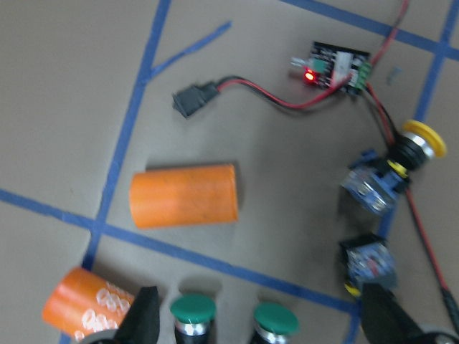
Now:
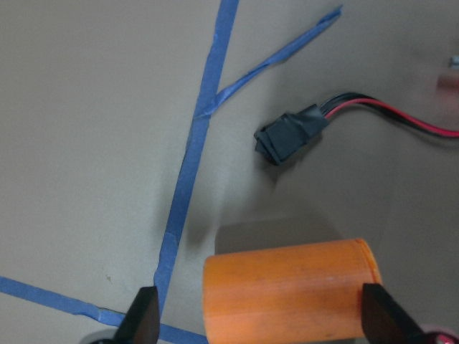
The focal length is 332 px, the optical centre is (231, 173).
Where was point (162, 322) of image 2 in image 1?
[107, 220]
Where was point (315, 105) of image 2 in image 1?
[212, 82]
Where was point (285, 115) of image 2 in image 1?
[191, 86]
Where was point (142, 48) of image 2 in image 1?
[101, 35]
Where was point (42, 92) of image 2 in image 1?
[30, 59]
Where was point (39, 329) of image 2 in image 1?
[19, 224]
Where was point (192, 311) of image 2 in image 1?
[128, 214]
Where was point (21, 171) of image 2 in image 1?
[12, 113]
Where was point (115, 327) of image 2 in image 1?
[73, 223]
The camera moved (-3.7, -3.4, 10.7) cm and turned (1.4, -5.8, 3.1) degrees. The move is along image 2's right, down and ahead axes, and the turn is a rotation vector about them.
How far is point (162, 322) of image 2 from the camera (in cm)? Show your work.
In image 1: (107, 220)
Lens distortion: small
Without the rotation = (107, 220) rotated by (-1.4, 5.8, -3.1) degrees = (146, 232)
Disparity in y = 232 − 322 = -90 px
Pixels from centre = 232 − 173 = 59 px
Depth = (focal length × move down − pixels from centre × move ahead) / disparity = (332 × (-3.4) − 59 × 10.7) / (-90) = (-1128.8 − 631.3) / (-90) = -1760.1 / (-90) = 19.6 cm
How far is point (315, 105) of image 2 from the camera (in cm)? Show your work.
In image 1: (212, 82)
Lens distortion: small
Without the rotation = (212, 82) rotated by (-1.4, 5.8, -3.1) degrees = (241, 91)
Disparity in x = 241 − 315 = -74 px
Pixels from centre = 241 − 231 = 10 px
Depth = (focal length × move right − pixels from centre × move ahead) / disparity = (332 × (-3.7) − 10 × 10.7) / (-74) = (-1228.4 − 107) / (-74) = -1335.4 / (-74) = 18.0 cm
